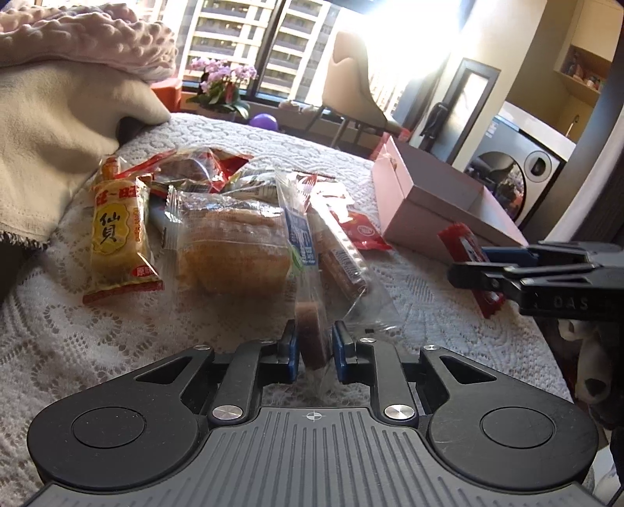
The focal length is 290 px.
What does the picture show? A gripper reaches toward packaged snacks on a white lacy cloth, with a pink box, another gripper and a bright window nearby.
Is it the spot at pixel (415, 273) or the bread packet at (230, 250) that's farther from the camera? spot at pixel (415, 273)
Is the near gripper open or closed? The near gripper is partly open.
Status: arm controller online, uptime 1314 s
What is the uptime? 1314 s
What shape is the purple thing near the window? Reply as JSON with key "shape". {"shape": "round"}
